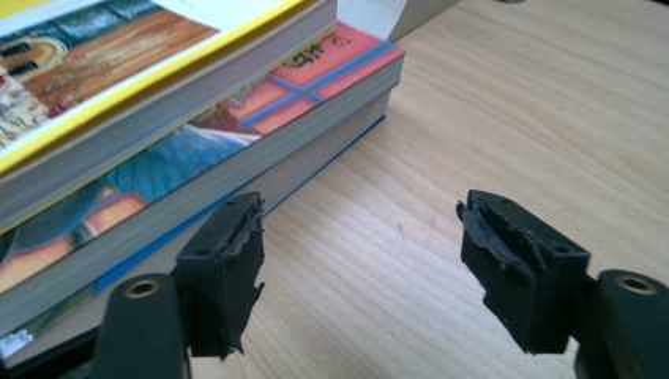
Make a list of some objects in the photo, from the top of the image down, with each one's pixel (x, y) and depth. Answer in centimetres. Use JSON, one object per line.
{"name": "thick book", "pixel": [85, 87], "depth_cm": 12.7}
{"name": "thick book", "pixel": [70, 245], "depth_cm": 10.8}
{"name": "thick book", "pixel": [84, 310], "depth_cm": 11.8}

